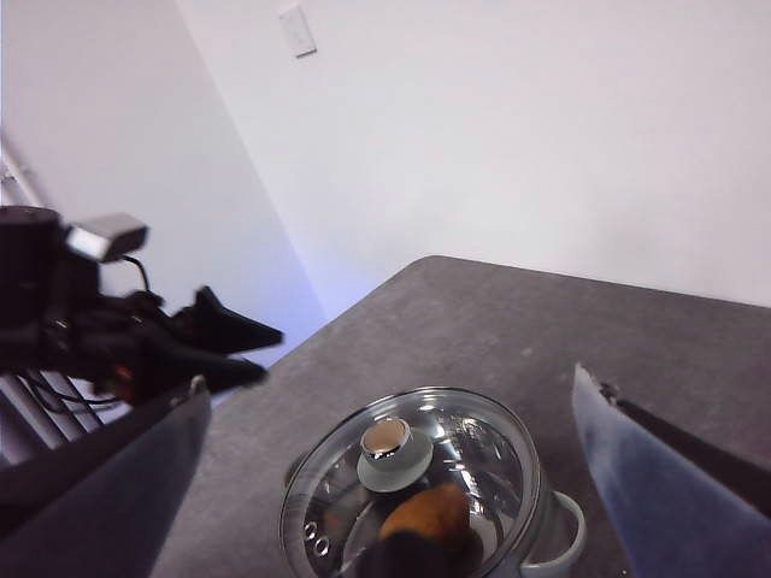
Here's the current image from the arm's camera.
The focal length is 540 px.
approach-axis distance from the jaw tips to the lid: 0.253 m.
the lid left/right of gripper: Right.
